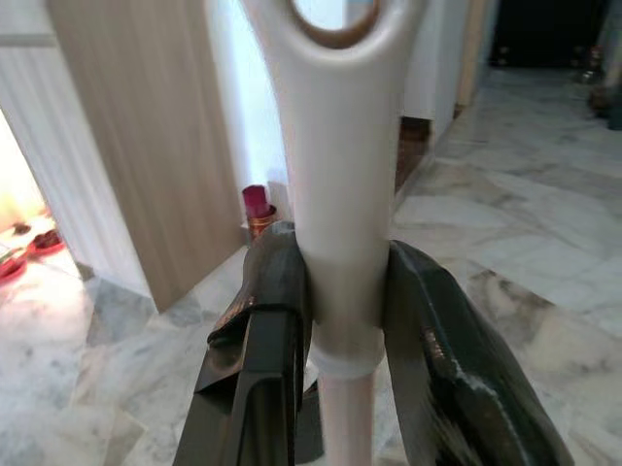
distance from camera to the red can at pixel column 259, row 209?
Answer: 126.2 centimeters
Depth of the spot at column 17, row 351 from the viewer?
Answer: 115.6 centimeters
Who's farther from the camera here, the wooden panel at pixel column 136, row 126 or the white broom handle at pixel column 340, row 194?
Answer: the wooden panel
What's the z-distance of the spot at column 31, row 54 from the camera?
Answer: 89.4 centimeters
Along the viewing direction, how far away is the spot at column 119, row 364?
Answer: 108.8 centimeters
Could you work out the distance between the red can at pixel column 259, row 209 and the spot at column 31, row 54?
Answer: 67.3 centimeters
